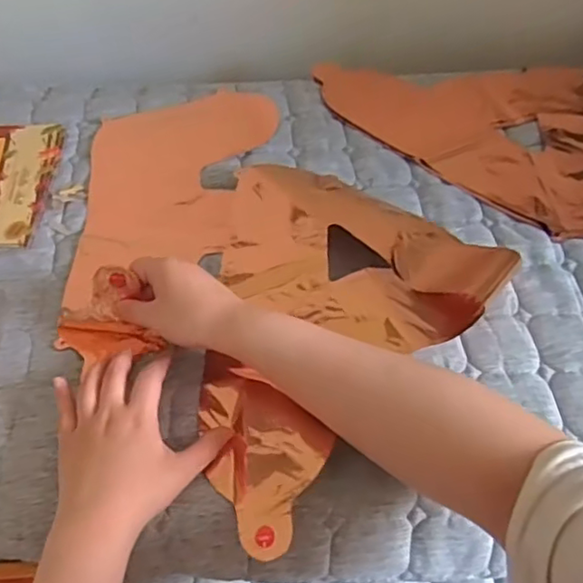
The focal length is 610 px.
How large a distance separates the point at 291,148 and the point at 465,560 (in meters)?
0.485

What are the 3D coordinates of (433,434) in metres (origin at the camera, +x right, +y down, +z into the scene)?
(0.094, 0.098, 0.410)

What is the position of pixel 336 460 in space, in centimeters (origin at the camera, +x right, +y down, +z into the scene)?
(3.3, 13.2, 46.2)

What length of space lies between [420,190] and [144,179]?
31.1cm

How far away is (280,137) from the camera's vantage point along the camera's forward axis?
2.462 feet

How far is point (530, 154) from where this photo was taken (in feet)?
2.405

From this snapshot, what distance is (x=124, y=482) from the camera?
421mm

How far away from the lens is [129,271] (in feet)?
1.753

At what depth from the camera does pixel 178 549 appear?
457mm

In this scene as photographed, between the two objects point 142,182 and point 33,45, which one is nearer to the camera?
point 142,182

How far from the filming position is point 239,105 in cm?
77.5

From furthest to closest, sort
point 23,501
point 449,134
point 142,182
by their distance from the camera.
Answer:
point 449,134
point 142,182
point 23,501

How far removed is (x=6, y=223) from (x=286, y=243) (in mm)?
304

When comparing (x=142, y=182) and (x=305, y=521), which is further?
(x=142, y=182)

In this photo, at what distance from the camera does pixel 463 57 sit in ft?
3.443

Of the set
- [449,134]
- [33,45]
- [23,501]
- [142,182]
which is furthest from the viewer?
[33,45]

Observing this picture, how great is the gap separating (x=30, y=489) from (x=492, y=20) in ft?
3.062

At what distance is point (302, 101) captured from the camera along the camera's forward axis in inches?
31.36

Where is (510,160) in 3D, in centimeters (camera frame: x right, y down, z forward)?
(24.9, -14.6, 73.4)

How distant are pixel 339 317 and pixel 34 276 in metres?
0.312

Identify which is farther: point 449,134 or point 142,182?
point 449,134

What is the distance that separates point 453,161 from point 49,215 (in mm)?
467

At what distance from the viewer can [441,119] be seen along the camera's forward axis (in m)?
0.783
